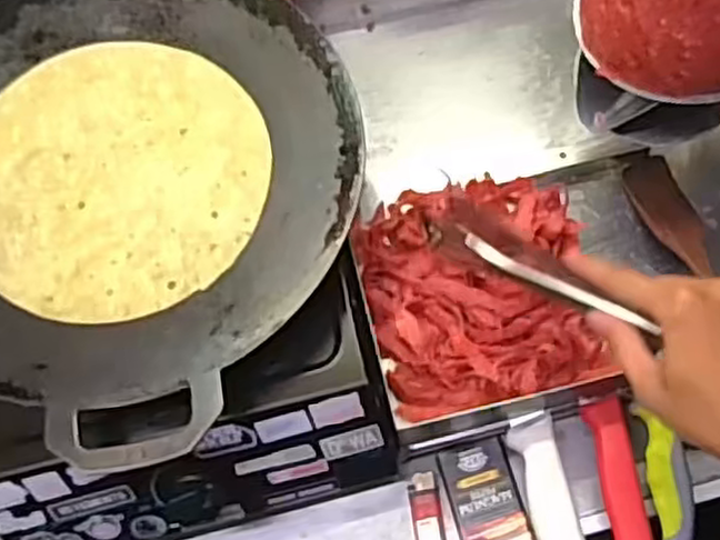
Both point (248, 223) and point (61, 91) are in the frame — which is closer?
point (248, 223)

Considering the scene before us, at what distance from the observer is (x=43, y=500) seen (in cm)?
56.4

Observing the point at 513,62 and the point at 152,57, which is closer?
the point at 152,57

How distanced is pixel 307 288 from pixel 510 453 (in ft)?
0.658

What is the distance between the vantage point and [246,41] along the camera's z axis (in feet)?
2.018

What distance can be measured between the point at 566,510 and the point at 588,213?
9.55 inches

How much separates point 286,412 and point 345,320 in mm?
74

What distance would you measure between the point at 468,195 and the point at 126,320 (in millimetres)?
268

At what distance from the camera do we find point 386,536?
1.986 feet

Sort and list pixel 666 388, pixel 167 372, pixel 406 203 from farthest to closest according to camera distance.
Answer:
pixel 406 203 → pixel 167 372 → pixel 666 388

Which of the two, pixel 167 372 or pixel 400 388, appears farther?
pixel 400 388

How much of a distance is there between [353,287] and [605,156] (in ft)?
0.775

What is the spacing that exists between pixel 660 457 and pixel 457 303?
18.7 cm

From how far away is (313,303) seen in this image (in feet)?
1.869

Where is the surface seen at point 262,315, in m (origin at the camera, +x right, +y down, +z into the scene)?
(-0.060, 0.030, 0.534)

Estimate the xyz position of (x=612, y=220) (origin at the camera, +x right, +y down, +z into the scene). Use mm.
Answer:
(207, -41, 637)

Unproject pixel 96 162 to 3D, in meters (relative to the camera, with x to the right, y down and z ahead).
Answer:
(-0.178, -0.072, 0.604)

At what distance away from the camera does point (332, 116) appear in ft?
1.893

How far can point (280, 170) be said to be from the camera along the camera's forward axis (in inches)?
22.52

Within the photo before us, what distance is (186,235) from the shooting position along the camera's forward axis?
1.866 feet

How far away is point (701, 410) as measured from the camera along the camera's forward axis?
383mm

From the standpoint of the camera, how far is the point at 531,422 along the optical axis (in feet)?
1.876

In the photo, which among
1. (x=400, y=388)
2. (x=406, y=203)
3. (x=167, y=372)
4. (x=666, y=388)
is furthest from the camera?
(x=406, y=203)
